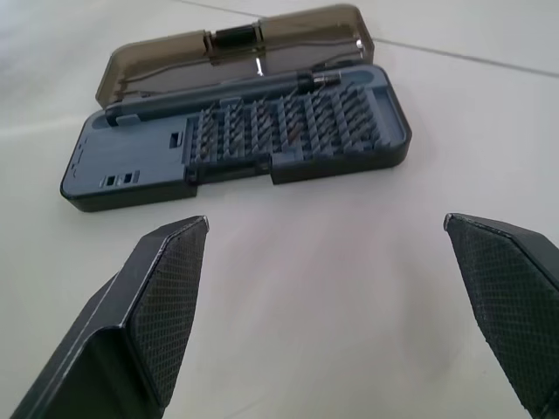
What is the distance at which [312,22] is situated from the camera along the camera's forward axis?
0.280m

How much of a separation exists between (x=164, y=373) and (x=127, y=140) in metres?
0.188

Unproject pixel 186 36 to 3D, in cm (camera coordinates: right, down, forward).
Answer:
(-7.3, -14.4, 28.4)

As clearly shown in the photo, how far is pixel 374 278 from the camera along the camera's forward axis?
0.150 metres

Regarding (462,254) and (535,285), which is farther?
(462,254)

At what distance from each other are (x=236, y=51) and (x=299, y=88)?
9.6cm

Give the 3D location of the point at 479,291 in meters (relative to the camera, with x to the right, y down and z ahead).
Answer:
(0.051, 0.020, 0.085)

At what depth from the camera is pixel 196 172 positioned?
204 millimetres

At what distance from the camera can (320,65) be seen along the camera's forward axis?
25.7cm

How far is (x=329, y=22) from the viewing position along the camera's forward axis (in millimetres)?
280

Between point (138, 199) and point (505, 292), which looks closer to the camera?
point (505, 292)

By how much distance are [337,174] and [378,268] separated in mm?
71

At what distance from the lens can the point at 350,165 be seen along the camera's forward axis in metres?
0.198

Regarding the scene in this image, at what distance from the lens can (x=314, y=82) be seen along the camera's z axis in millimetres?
219

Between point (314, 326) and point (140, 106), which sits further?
point (140, 106)

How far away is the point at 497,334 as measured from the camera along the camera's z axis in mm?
77

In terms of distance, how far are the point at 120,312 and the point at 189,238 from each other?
33mm

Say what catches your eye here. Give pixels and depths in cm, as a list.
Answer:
- driver handle (210, 95): 22.2 cm
